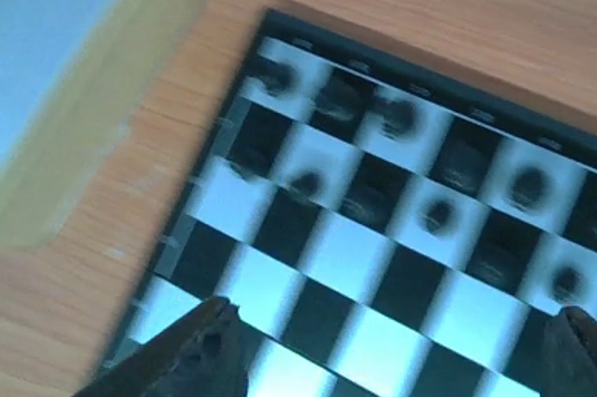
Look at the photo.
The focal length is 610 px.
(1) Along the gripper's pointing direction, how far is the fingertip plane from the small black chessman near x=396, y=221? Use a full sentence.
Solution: Ignoring sideways offset, the small black chessman near x=396, y=221 is ahead of the fingertips along the approach axis by 15.1 cm.
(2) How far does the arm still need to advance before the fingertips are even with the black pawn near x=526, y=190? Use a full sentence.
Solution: The forward offset of the black pawn near x=526, y=190 from the gripper's fingertips along the gripper's pointing direction is 15.0 cm.
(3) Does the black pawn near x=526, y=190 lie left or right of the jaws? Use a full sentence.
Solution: Compared with the jaws, the black pawn near x=526, y=190 is off to the right.
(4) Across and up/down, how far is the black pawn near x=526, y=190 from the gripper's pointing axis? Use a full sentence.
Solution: To center the black pawn near x=526, y=190 on the tool axis, the gripper moves 5.5 cm right and 7.5 cm down.
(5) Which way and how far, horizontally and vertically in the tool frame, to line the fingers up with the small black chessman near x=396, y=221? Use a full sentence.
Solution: To center the small black chessman near x=396, y=221 on the tool axis, the gripper moves 0.1 cm left and 9.3 cm down.
